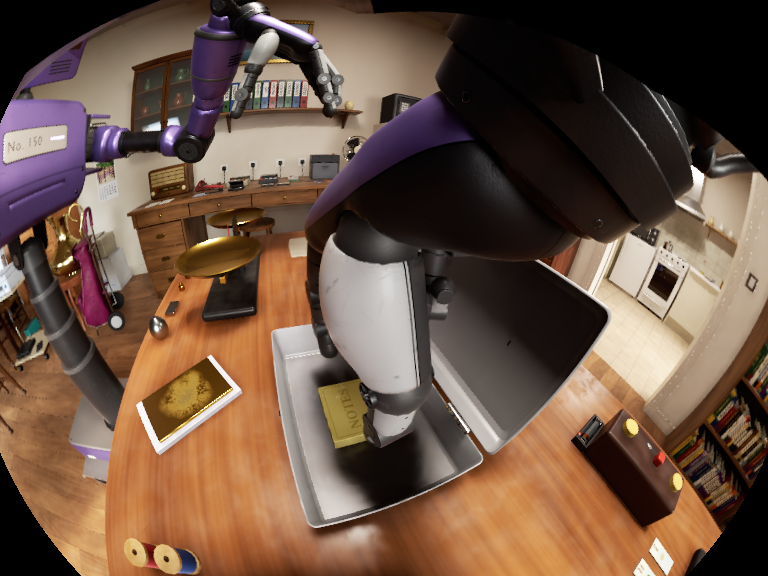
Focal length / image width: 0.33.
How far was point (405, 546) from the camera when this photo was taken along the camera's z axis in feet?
0.478

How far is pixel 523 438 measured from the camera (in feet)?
0.825

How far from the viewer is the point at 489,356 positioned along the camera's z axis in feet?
0.783

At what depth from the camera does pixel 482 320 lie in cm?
25.3

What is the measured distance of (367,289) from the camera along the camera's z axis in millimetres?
100

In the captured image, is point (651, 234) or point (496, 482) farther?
point (651, 234)

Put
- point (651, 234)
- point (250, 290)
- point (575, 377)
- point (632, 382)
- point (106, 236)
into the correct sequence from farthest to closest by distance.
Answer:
1. point (651, 234)
2. point (106, 236)
3. point (632, 382)
4. point (250, 290)
5. point (575, 377)

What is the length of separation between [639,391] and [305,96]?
3578 millimetres

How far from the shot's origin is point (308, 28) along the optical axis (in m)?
1.323

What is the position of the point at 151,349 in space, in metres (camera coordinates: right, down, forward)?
(-0.399, 0.106, 0.292)

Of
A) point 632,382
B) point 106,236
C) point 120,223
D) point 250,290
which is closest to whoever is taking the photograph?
point 250,290

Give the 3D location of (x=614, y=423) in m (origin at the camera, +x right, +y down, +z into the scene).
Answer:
(0.297, 0.175, 0.193)

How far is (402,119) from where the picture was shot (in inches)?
2.50

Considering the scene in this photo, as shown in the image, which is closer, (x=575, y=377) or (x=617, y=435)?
(x=617, y=435)

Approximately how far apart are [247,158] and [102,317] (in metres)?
1.842

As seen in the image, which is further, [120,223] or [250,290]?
[120,223]

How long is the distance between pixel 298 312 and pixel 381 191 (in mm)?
400

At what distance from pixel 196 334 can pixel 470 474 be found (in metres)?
0.459

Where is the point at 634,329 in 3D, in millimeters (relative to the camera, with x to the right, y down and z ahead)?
(2817, 467, 1801)

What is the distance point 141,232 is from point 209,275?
1.887 metres

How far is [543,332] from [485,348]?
0.069m

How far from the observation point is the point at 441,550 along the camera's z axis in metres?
0.141

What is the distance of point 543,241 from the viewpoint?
0.065 meters
